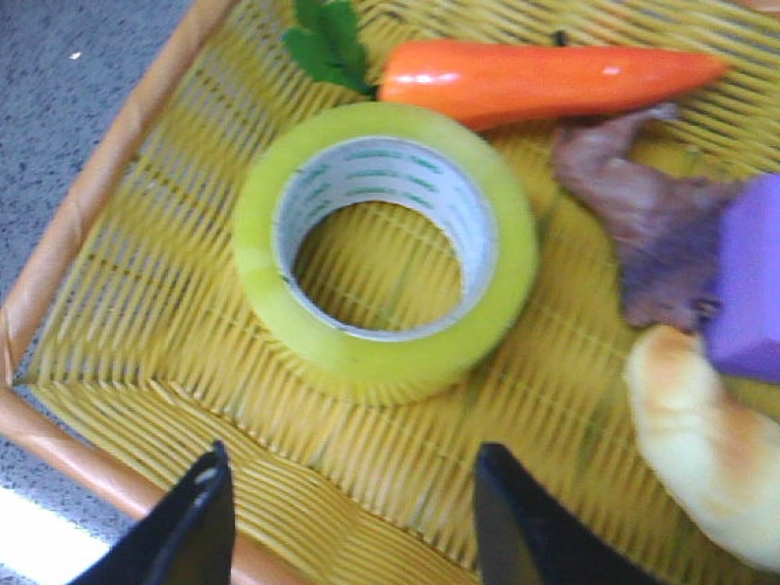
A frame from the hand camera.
Work out how the tool tip must move in its own frame to touch the carrot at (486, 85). -> 6.0 centimeters right / 6.2 centimeters up / 19.6 centimeters forward
To center the gripper's aim on the tape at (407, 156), which vertical direction in the camera picture? -> up
The purple block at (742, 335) is how far from the camera? -> around 24.0 centimeters
